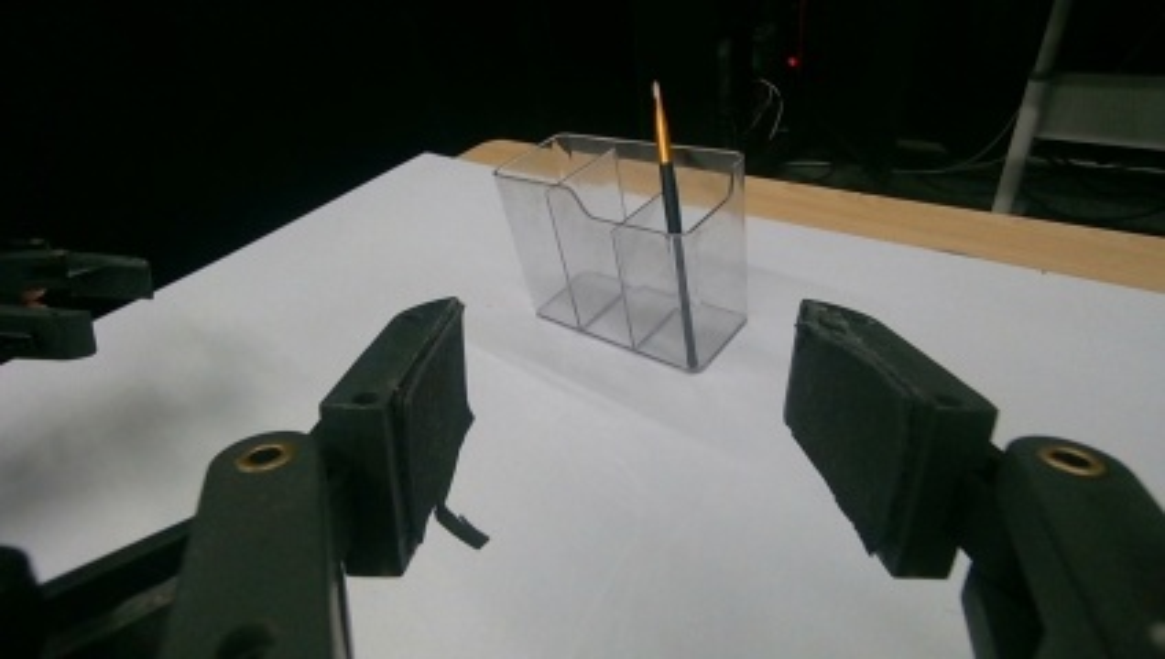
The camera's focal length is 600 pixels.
**will need to grip the organiser near (x=597, y=245), how wide is it**
13.3 cm

**Give me the range from the camera to the organiser near (x=597, y=245).**
31.1 cm

**I'd like the distance from the camera to the pencil-like stick near (x=669, y=185).**
31.5 cm

**Can you estimate how far the pencil-like stick near (x=669, y=185) is from the organiser near (x=597, y=245)?**
5.0 cm

